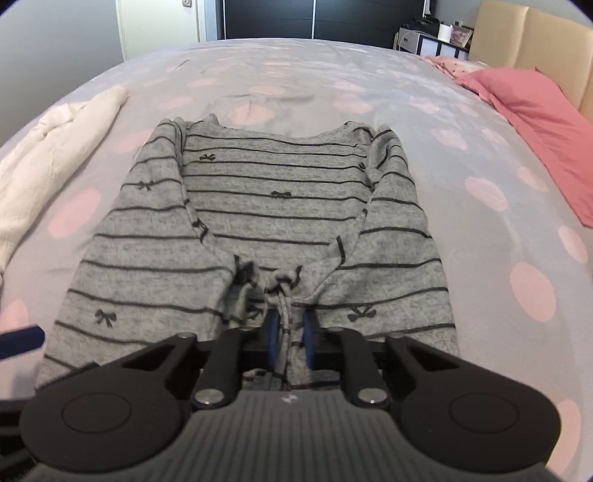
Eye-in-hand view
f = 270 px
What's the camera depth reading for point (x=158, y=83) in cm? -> 55.3 cm.
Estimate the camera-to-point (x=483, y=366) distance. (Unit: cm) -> 15.2 cm.
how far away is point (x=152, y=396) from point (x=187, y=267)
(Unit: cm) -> 12.6 cm.
